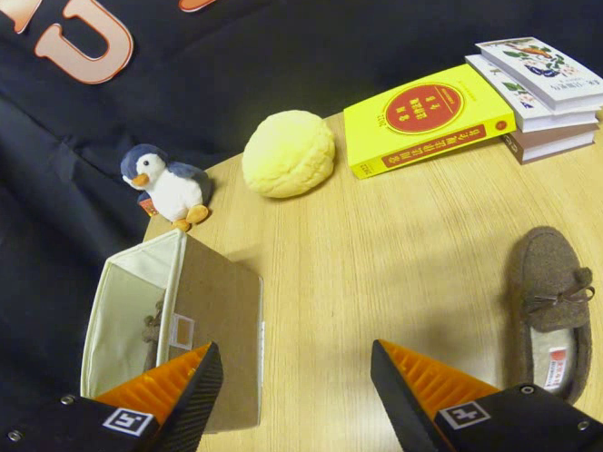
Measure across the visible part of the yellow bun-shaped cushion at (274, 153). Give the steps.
Physical size ≈ 14.2 cm
Edge pixels: (243, 153), (333, 153)
Size in pixels = 333 − 243 = 90 px
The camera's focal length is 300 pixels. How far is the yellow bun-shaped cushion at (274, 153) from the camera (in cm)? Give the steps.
Depth = focal length × physical size / size in pixels = 300 × 14.2 / 90 = 47.3 cm
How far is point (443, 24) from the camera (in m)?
0.40
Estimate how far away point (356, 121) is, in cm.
49.0
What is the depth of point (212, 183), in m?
0.68
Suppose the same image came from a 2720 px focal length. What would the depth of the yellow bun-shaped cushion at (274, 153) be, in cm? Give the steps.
Depth = focal length × physical size / size in pixels = 2720 × 14.2 / 90 = 429.2 cm
